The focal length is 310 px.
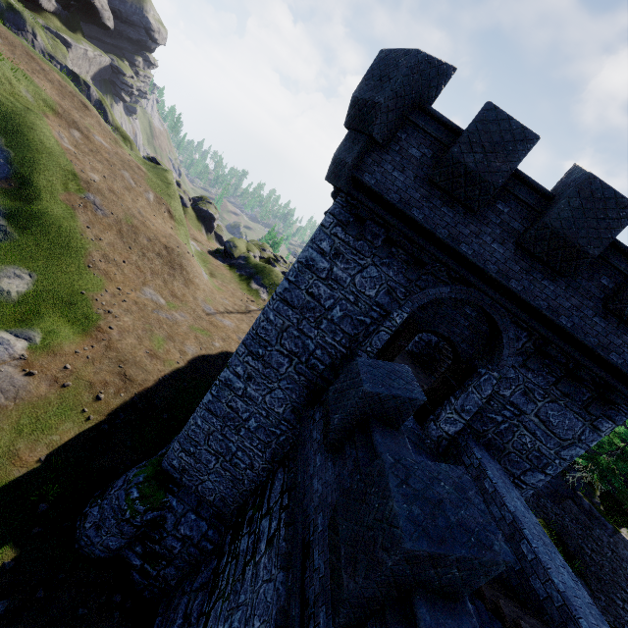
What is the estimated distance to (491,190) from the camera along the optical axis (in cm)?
699

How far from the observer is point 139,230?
28.3 m

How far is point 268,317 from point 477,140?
275 inches

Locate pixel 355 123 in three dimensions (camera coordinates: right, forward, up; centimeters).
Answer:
(103, 778, 473)

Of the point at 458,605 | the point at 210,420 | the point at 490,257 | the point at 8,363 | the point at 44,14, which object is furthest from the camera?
the point at 44,14

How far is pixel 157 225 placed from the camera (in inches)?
1230

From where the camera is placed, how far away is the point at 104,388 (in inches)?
636

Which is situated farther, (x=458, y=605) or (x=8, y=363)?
(x=8, y=363)

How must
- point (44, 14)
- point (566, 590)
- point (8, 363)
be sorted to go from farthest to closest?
1. point (44, 14)
2. point (8, 363)
3. point (566, 590)

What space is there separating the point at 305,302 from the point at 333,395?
313 cm

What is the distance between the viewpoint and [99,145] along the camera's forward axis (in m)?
32.6

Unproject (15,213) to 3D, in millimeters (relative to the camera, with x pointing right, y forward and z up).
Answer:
(-20161, 21188, 6787)

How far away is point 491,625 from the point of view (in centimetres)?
539

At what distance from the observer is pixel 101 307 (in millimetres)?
20312

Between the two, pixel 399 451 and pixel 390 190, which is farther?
pixel 390 190

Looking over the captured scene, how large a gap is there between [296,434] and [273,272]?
119ft

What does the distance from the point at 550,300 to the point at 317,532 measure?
7.44 meters

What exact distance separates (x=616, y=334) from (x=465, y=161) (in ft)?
18.1

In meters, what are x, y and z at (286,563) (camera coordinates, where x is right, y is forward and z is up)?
(-0.61, 6.90, -5.49)

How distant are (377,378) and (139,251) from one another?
26.6 meters

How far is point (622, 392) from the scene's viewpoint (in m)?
7.83

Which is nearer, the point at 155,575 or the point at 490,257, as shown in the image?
the point at 490,257

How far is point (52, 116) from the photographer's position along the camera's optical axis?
29953 millimetres
